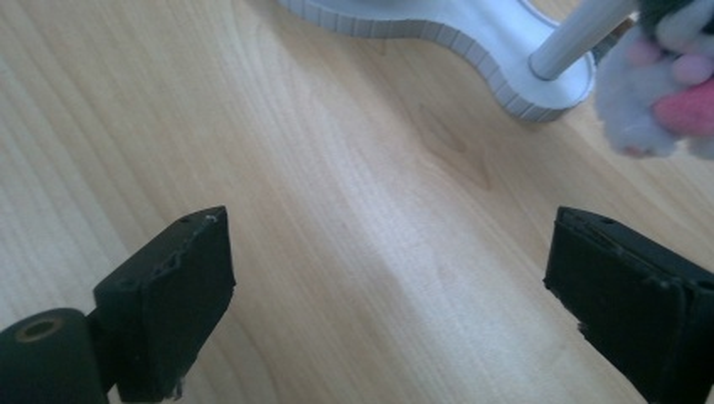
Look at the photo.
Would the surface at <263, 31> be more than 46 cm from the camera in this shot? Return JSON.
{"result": false}
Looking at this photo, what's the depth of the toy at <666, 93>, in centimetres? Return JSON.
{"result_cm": 12.3}
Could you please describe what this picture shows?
A robot's two dark gripper fingers are open above a light wood-grain surface, with a pale grey plastic base and post at the top and part of a fluffy grey, white and pink object at the upper right.
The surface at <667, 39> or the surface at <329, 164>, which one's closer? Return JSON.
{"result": "surface at <667, 39>"}
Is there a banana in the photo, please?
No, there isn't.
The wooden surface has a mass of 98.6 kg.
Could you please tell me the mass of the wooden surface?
98.6 kg
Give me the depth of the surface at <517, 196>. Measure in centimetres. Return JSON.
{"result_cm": 20.5}
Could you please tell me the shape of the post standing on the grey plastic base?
It is cylindrical.
